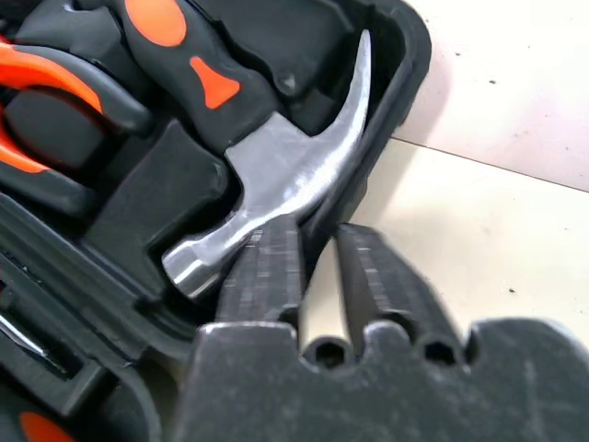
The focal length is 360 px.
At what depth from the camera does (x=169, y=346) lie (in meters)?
0.108

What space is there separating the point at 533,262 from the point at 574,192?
2.8cm

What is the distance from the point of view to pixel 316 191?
113mm

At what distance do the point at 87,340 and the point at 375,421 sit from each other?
0.101 meters

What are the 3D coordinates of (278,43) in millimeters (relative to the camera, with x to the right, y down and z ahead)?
(-4, -63, 129)

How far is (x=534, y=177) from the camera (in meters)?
0.122

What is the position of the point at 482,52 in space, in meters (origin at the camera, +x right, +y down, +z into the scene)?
(0.070, -0.061, 0.131)

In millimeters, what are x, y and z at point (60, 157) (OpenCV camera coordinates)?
(-86, -24, 134)

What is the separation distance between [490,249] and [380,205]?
0.126ft

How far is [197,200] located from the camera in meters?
0.122

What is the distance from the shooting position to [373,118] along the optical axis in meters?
0.117

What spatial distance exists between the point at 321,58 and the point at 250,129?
0.036 m

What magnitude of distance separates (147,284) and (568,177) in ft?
0.469

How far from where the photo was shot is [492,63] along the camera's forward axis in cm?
13.0

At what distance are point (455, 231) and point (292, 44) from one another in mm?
86

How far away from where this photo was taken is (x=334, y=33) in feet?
0.424

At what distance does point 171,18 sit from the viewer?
0.429ft

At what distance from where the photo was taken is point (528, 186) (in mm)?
122
